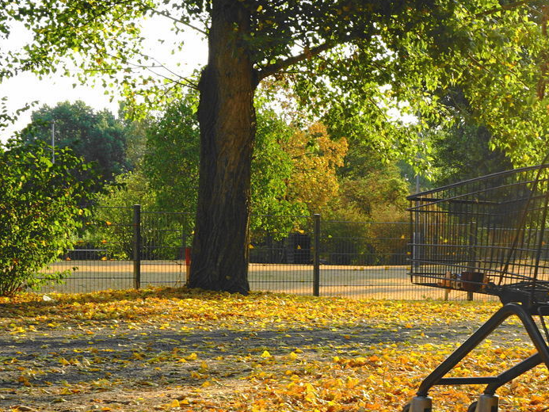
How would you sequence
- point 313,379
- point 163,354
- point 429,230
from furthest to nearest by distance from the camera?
1. point 163,354
2. point 313,379
3. point 429,230

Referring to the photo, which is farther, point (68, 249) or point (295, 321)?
point (68, 249)

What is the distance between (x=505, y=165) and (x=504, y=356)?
26222 millimetres

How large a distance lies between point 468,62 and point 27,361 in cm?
938

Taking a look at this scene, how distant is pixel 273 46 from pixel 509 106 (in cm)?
486

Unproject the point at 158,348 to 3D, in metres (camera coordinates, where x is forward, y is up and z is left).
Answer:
(8.73, -1.44, 1.18)

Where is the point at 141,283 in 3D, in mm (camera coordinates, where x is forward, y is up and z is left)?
(15682, -1412, 2435)

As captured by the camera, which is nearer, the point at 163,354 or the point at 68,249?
the point at 163,354

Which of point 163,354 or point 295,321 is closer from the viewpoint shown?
point 163,354

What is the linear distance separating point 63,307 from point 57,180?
2.27 meters

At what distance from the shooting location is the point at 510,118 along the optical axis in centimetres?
1536

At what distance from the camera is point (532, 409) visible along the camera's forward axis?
5627mm

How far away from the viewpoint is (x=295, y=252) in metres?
18.5

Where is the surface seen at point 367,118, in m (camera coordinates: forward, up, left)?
(17.69, 1.80, -1.90)

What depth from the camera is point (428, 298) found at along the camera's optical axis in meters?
19.0

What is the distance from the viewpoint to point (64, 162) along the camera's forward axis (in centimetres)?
1330

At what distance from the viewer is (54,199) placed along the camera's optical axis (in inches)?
527

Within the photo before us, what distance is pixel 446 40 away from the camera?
41.6 feet

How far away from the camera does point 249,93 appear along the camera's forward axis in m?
14.6

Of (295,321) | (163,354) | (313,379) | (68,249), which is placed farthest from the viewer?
(68,249)

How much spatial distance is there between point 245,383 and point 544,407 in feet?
7.56

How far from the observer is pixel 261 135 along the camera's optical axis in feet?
104

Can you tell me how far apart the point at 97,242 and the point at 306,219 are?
16.2 ft
